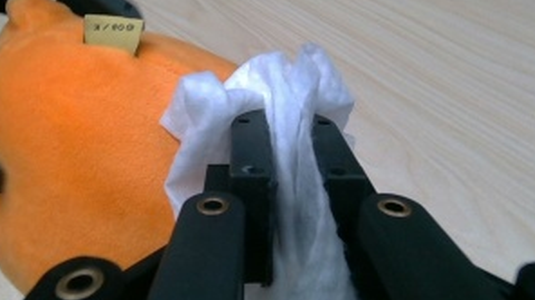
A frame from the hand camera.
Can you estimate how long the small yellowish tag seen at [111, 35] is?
about 0.017 m

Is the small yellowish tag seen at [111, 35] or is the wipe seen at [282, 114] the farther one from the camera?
the small yellowish tag

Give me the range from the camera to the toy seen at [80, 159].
about 0.093 m

